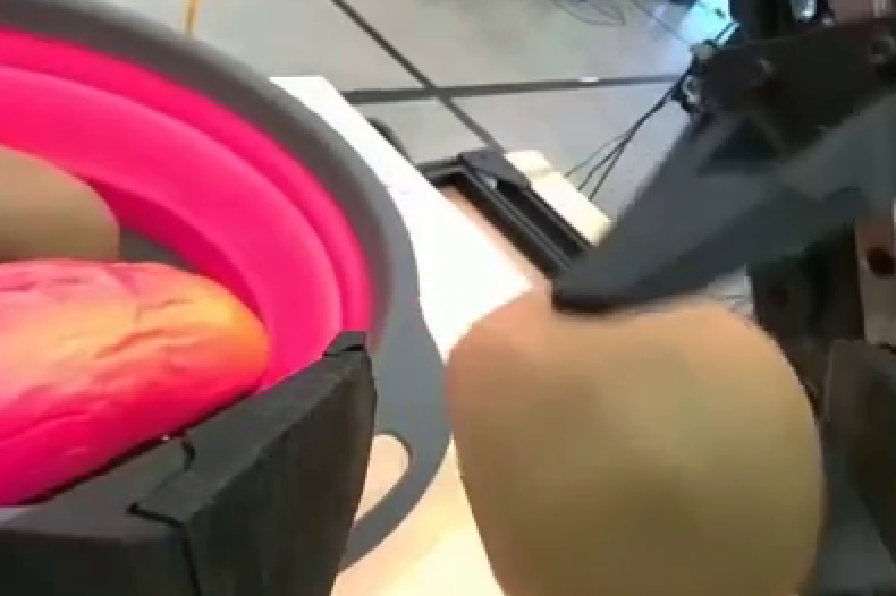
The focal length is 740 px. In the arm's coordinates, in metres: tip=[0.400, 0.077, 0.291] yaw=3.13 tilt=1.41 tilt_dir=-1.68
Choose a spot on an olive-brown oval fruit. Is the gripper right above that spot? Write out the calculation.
Olive-brown oval fruit: pixel (629, 470)
Spot straight below the gripper: (600, 366)
Offset right in the image ≈ -0.004 m
Offset up in the image ≈ -0.027 m
Image right, in the arm's axes = (cos(yaw), sin(yaw)) = (cos(3.13), sin(3.13)) = (-1.000, 0.012)
Image up, in the arm's axes = (-sin(yaw), cos(yaw)) = (-0.012, -1.000)
Move = offset right × image right + offset up × image up = -0.004 × (-1.000, 0.012) + (-0.027) × (-0.012, -1.000) = (0.004, 0.027) m
New position = tip + move = (0.400, 0.077) + (0.004, 0.027) = (0.404, 0.104) m
Length of the move = √(0.004² + 0.027²) = 0.027 m
Lined up (within 0.02 m)? 0.027 ≥ 0.02, so no
